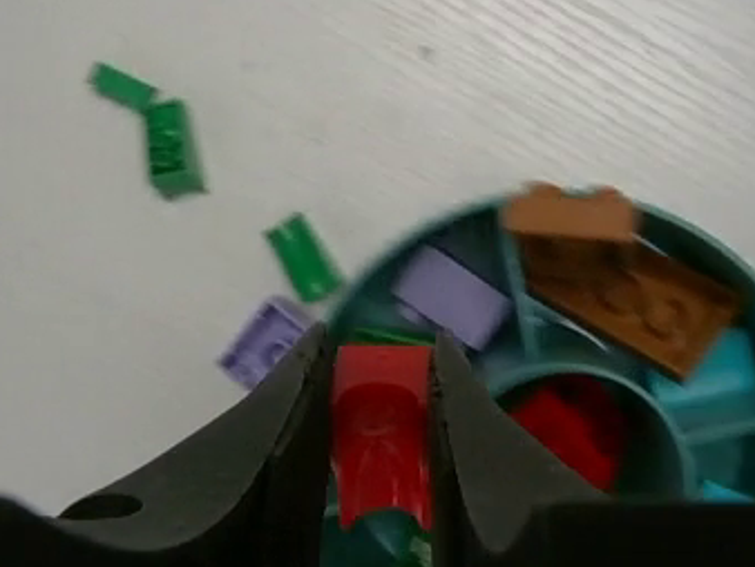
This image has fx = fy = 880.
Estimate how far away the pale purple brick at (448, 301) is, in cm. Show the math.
Physical size ≈ 1.9 cm
Opposite edges: (435, 322), (470, 270)
Size in the image = √((470 - 435)² + (322 - 270)²) = 63 px
Distance from the camera = focal length × physical size / size in the image = 880 × 1.9 / 63 = 26.5 cm
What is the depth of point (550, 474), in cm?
8.6
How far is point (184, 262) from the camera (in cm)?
33.7
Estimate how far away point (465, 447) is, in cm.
9.4
